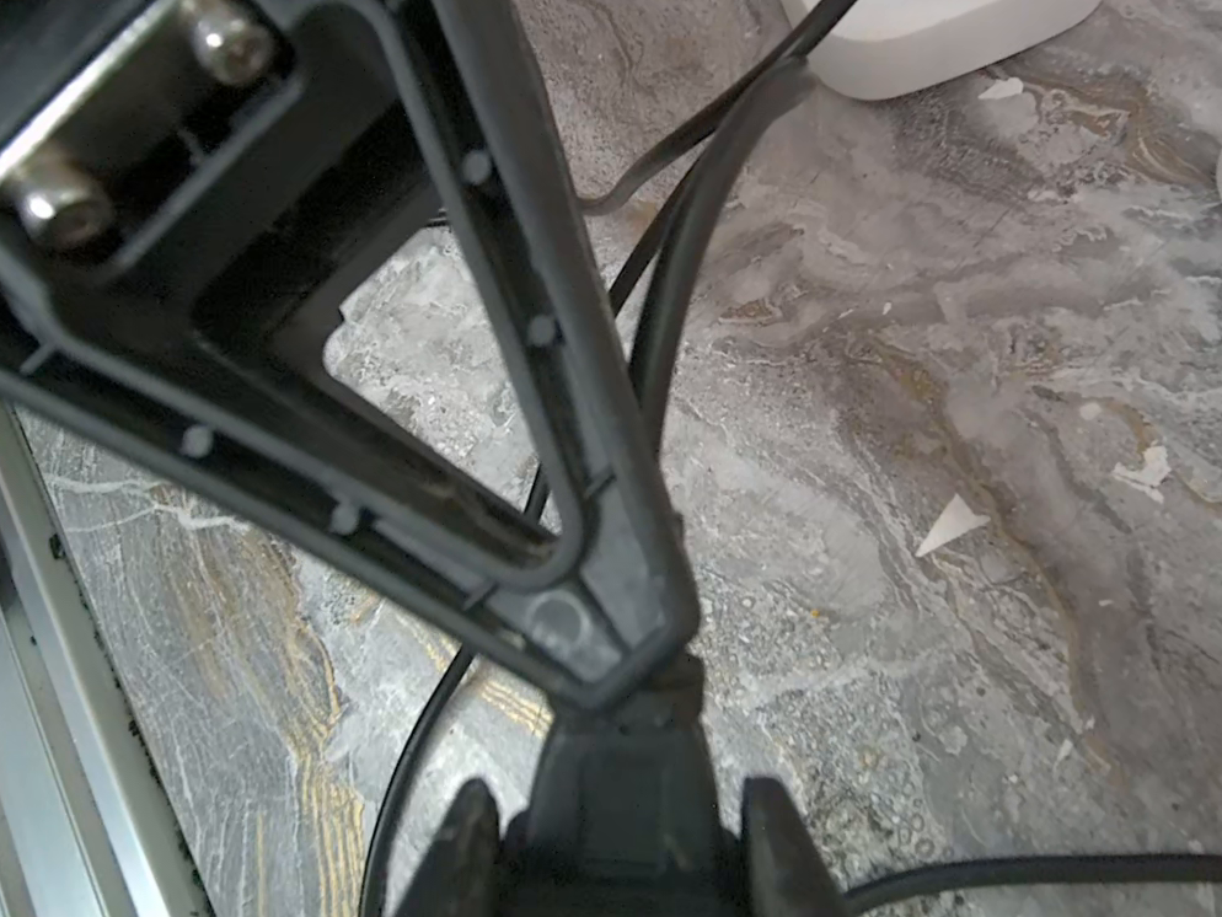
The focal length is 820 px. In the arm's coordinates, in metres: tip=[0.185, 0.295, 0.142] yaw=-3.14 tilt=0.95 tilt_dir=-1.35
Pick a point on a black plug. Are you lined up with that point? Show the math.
Black plug: pixel (615, 816)
Going straight down, the gripper lands at: (632, 827)
Offset right in the image ≈ 0.001 m
Offset up in the image ≈ 0.002 m
Image right, in the arm's axes = (cos(yaw), sin(yaw)) = (cos(-3.14), sin(-3.14)) = (-1.000, -0.002)
Image up, in the arm's axes = (-sin(yaw), cos(yaw)) = (0.002, -1.000)
Move = offset right · image right + offset up · image up = 0.001 · (-1.000, -0.002) + 0.002 · (0.002, -1.000) = (-0.001, -0.002) m
Goal = tip + move = (0.185, 0.295) + (-0.001, -0.002) = (0.184, 0.293) m
Distance to move = √((-0.001)² + (-0.002)²) = 0.002 m
Lined up (within 0.02 m)? 0.002 < 0.02, so yes
